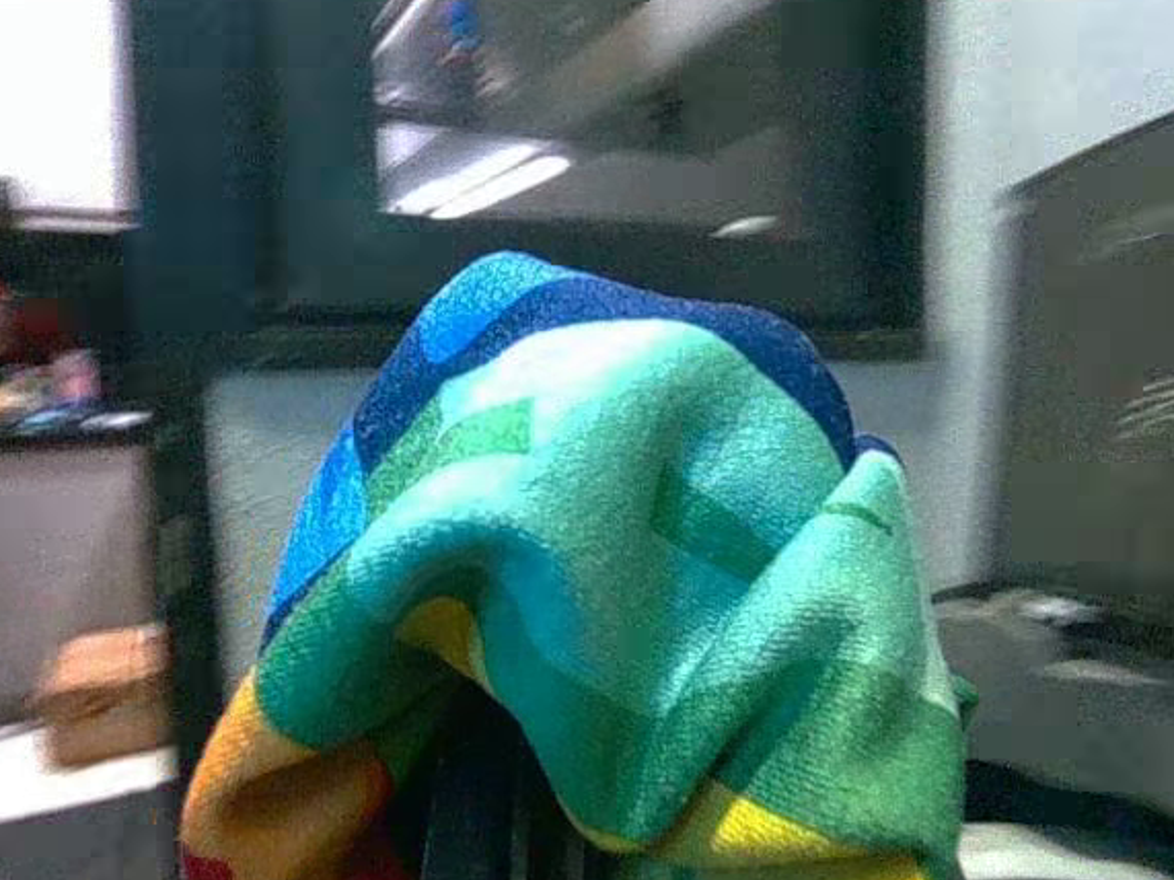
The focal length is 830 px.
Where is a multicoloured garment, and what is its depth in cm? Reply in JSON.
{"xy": [599, 502], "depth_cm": 6.1}
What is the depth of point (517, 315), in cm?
7.3
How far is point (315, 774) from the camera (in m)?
0.074
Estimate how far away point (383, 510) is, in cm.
6.7
